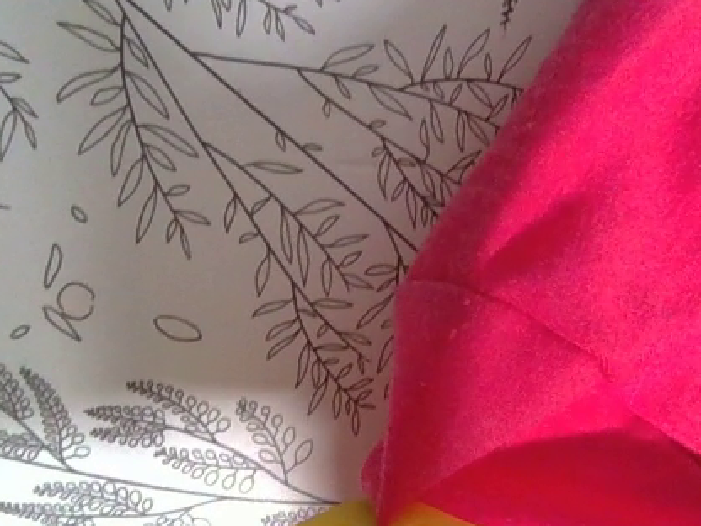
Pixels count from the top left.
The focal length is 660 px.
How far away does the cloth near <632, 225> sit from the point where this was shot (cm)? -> 12.1 centimetres
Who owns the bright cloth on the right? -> The photo doesn't show who owns it, so I can't tell.
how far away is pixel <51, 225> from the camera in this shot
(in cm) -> 10.4 centimetres
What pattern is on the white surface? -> It has dark line drawings of leafy branches with some loose leaf shapes.
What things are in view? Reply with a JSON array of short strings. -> ["red-pink cloth", "white surface with printed plants", "yellow object at the bottom edge"]
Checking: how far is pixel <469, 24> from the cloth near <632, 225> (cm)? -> 4.7 centimetres
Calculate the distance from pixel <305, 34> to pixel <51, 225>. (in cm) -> 5.1 centimetres
